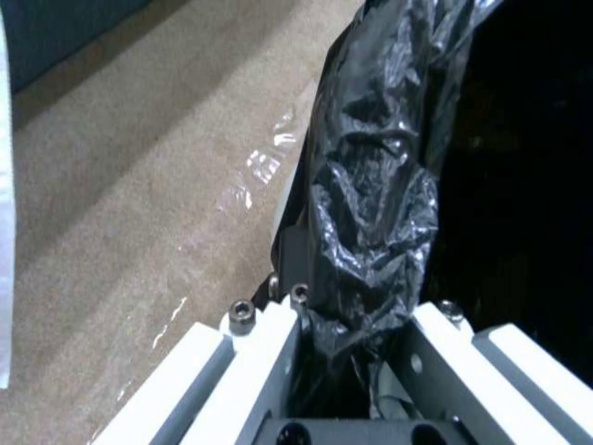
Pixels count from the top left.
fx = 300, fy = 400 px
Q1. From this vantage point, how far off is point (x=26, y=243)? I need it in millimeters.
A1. 411mm

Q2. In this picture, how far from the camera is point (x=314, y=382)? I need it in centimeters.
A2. 8.7cm

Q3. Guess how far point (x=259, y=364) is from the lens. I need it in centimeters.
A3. 7.3cm

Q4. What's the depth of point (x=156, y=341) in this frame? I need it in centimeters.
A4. 42.3cm

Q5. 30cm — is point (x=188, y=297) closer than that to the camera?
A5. no

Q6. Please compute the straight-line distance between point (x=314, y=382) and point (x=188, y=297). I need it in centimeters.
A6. 40.8cm

